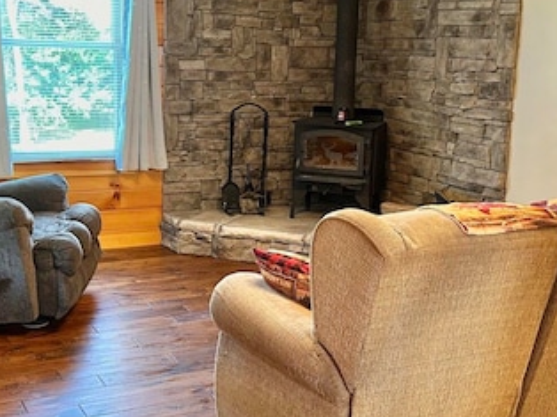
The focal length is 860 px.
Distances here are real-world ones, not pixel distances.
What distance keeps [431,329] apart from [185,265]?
329 centimetres

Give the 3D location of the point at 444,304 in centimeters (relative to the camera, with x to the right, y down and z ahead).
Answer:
(47, 27, 241)

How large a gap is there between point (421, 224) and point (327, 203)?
12.9ft

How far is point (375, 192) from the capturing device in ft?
19.6

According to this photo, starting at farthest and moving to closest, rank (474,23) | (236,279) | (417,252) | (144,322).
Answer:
(474,23) > (144,322) > (236,279) > (417,252)

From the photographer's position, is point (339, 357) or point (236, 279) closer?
point (339, 357)

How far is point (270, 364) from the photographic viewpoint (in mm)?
2662

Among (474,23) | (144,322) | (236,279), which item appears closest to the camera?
(236,279)

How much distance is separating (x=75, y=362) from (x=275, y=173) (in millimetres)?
2876

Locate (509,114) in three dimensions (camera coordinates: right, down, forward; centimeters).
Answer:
(142, -58, 525)

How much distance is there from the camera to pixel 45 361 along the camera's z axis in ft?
12.6

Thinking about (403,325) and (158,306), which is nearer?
(403,325)

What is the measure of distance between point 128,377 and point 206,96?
2.78 m

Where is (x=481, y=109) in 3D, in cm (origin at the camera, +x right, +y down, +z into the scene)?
(130, -63, 546)

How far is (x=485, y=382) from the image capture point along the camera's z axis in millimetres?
2658

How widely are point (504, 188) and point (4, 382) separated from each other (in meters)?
3.20

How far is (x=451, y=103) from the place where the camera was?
18.7 ft

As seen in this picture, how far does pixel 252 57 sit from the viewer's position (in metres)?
6.13

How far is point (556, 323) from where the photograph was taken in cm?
271

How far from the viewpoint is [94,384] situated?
3606 millimetres

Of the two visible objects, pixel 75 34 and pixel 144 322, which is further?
pixel 75 34

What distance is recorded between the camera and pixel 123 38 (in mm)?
5639

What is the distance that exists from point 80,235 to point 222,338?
180cm
